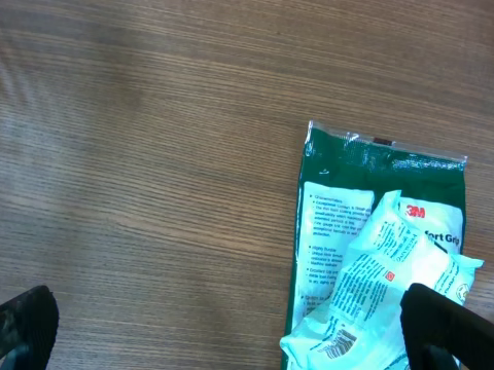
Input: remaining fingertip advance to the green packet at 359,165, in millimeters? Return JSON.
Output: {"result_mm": 160}
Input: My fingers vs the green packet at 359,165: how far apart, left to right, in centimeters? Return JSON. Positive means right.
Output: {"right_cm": 9.6}
